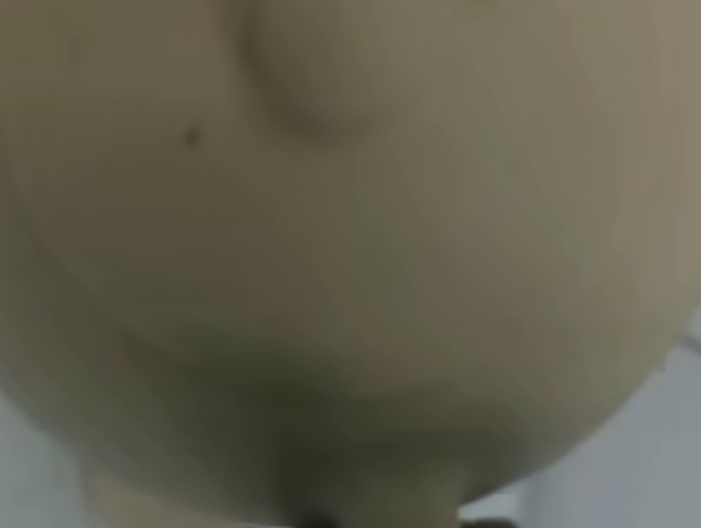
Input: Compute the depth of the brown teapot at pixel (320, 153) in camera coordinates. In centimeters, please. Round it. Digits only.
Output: 12
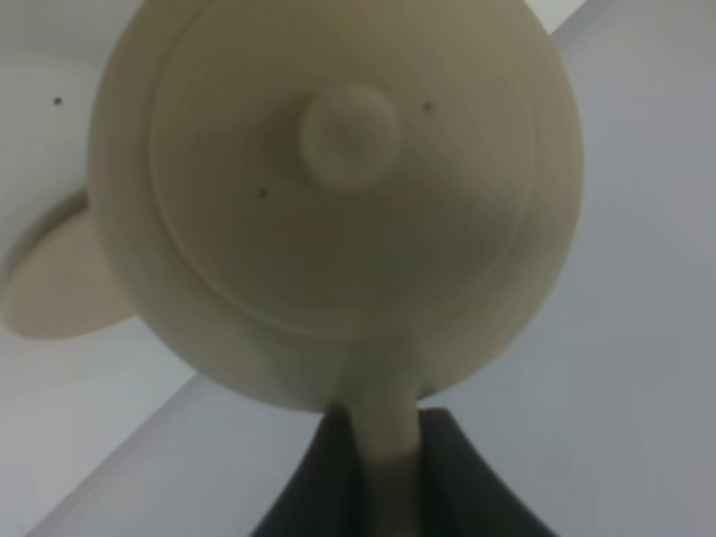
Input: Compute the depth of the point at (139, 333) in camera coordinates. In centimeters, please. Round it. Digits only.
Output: 38
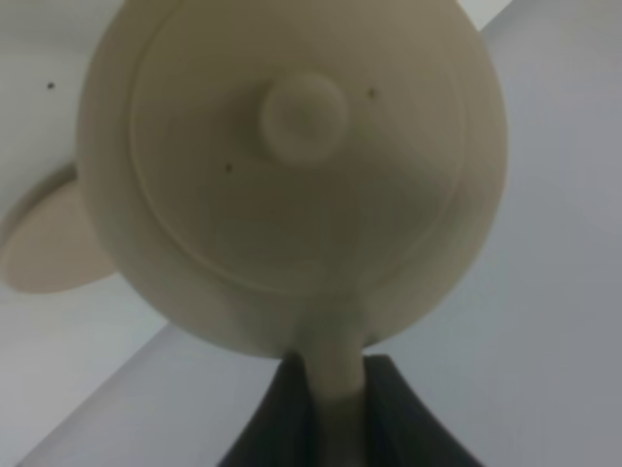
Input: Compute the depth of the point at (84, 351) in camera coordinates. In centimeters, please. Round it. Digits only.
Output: 43
